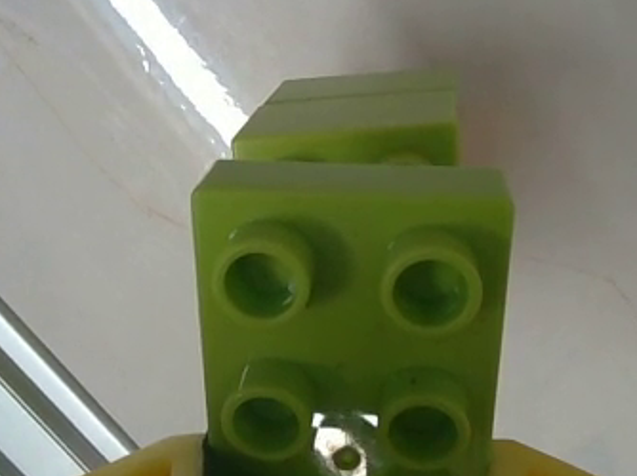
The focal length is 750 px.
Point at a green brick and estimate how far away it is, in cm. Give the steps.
Location: (351, 330)
Opposite edges: (208, 411), (490, 419)
Span in pixels = sqrt((490 - 208)^2 + (419 - 411)^2) = 282 px
Real span: about 3.1 cm
Distance = focal length * real span / span in pixels = 750 * 3.1 / 282 = 8.2 cm
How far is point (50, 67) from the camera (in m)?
0.188
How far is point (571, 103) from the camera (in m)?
0.173
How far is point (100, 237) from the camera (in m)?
0.204
